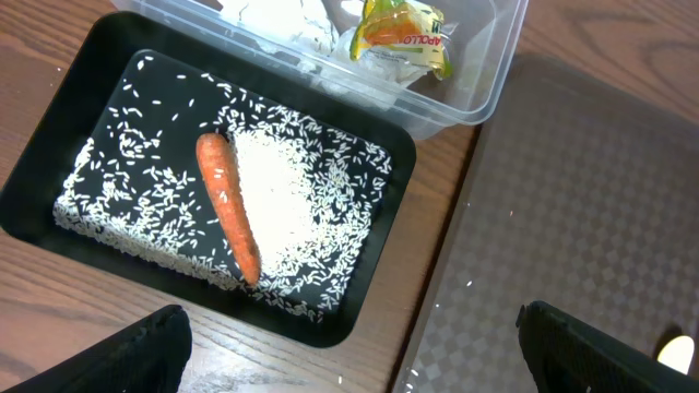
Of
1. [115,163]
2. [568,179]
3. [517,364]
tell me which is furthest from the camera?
[568,179]

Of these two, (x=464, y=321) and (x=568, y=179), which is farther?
(x=568, y=179)

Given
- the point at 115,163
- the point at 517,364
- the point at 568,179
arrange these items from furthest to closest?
the point at 568,179 > the point at 517,364 > the point at 115,163

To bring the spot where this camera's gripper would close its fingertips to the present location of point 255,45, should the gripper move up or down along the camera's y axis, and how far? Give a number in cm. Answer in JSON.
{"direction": "up", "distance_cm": 14.2}

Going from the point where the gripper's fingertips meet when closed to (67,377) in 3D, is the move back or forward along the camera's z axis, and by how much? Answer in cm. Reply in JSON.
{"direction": "back", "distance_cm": 3.7}

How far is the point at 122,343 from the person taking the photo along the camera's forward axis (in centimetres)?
7.0

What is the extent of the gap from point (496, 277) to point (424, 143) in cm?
14.4

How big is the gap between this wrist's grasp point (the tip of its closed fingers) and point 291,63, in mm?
218

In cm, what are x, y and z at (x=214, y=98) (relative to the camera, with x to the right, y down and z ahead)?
(-12.2, -8.7, 31.3)

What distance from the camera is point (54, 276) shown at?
285 mm

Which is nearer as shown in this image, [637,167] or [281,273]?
[281,273]

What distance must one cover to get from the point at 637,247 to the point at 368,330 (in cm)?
28.6

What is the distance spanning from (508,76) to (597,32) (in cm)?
12.6

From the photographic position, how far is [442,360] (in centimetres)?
31.7

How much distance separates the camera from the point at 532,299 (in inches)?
13.18

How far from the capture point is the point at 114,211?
293 mm

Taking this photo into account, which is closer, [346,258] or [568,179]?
[346,258]

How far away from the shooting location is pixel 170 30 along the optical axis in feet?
0.92

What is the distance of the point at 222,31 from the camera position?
249 mm

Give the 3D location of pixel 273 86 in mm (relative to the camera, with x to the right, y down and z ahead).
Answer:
(-67, -95, 306)

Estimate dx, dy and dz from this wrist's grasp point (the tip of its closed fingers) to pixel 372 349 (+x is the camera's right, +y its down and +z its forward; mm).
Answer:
(20, 101, 217)

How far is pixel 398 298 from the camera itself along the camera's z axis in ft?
1.05

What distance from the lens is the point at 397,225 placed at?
1.072ft

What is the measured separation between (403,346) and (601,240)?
22.5 cm

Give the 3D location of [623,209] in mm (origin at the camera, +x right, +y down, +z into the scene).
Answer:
(277, 12, 359)

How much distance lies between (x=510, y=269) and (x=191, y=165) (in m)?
0.30

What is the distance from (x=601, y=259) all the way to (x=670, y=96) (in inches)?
7.93
